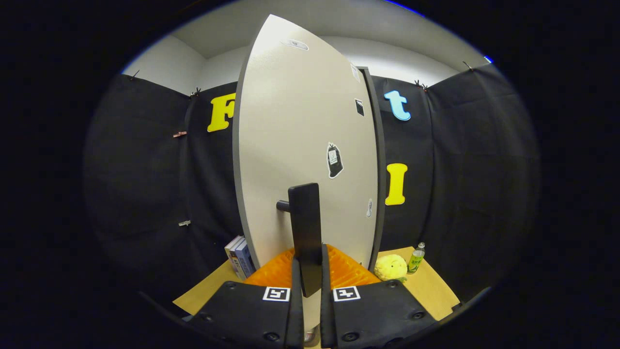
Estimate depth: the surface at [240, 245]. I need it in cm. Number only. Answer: 56.1
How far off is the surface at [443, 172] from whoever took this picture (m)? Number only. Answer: 0.842
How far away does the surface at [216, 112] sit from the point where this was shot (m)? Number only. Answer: 0.833
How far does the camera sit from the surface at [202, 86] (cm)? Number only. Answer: 82.3
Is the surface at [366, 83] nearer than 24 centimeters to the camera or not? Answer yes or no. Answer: no
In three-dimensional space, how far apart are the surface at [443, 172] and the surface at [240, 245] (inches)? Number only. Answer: 51.2
